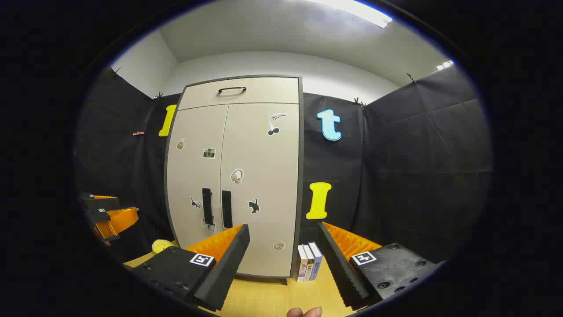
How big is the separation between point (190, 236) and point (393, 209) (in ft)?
3.28

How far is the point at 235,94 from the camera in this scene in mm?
460

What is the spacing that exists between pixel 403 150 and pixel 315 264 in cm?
77.3

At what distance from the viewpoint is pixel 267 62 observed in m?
1.19

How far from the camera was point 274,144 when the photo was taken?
443mm

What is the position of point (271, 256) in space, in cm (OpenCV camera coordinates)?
(-4.0, 40.1, 41.3)

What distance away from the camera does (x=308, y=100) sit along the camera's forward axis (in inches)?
43.25

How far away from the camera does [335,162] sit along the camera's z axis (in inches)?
41.67

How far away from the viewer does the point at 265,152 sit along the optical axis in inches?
17.31

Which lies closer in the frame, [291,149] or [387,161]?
[291,149]

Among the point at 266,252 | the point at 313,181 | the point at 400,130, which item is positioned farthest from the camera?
the point at 313,181

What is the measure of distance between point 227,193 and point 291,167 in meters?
0.22

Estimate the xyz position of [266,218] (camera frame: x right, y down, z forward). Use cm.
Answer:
(-5.1, 20.6, 42.1)

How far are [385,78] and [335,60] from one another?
960mm

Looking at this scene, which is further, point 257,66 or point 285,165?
point 257,66

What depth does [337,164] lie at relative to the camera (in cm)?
105.8

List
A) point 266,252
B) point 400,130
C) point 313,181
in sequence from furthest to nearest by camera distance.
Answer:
point 313,181 > point 400,130 > point 266,252

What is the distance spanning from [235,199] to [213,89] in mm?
501

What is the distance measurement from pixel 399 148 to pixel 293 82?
0.65m

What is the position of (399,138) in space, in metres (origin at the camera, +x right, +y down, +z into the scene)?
(0.635, -0.145, 0.563)

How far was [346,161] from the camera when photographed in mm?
1030

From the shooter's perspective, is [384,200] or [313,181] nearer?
[384,200]

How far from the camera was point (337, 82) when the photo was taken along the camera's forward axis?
4.005 ft
